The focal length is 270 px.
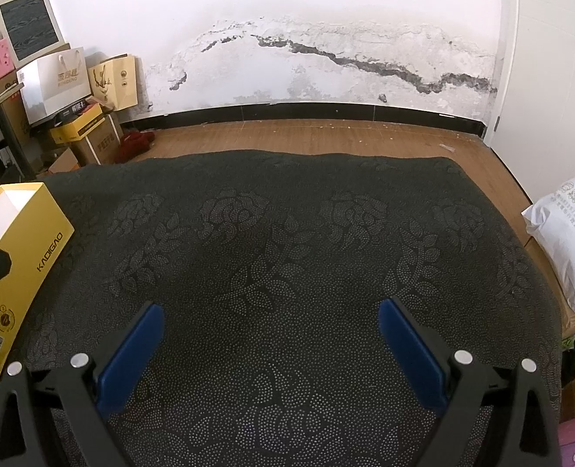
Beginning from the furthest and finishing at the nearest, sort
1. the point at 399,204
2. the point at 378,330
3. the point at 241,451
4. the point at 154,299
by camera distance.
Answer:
the point at 399,204 → the point at 154,299 → the point at 378,330 → the point at 241,451

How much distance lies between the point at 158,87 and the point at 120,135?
38.8 cm

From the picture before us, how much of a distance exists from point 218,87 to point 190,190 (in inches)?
50.63

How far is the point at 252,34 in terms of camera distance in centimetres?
113.2

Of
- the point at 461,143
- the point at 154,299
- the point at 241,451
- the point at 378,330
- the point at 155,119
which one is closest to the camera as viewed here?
the point at 241,451

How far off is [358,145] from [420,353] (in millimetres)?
1346

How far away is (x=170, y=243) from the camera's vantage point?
1.059 feet

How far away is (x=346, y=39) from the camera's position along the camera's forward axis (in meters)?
1.127

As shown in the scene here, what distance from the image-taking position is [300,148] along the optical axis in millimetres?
1285

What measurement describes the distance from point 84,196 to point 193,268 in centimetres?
33.0

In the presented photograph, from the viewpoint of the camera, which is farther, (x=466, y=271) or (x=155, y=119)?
(x=155, y=119)

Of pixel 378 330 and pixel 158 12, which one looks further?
pixel 158 12

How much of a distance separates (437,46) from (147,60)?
5.608 feet

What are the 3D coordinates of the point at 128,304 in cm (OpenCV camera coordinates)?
(-18.4, 8.4, 26.3)

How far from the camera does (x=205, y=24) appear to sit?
107.2 cm

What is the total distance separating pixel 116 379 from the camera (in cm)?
6.3

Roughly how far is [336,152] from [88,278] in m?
1.189

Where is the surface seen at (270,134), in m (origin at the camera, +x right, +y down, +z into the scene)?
(-0.093, -0.548, 1.398)

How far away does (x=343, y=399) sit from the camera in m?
0.197

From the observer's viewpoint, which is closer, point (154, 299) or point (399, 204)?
point (154, 299)

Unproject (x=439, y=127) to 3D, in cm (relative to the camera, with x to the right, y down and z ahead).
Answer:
(99.7, -67.5, 143.1)

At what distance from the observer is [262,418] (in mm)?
189

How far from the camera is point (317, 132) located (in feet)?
4.537
